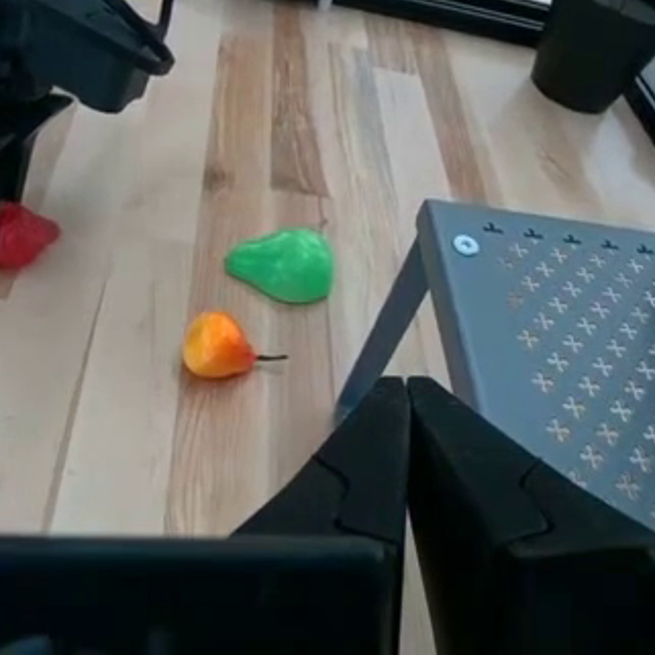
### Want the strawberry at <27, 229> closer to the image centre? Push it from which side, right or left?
left

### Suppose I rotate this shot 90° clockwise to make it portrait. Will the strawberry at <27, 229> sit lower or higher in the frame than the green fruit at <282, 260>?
higher

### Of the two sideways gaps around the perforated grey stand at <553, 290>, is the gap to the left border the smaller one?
no

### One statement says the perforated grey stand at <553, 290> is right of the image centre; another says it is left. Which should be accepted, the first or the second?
the first

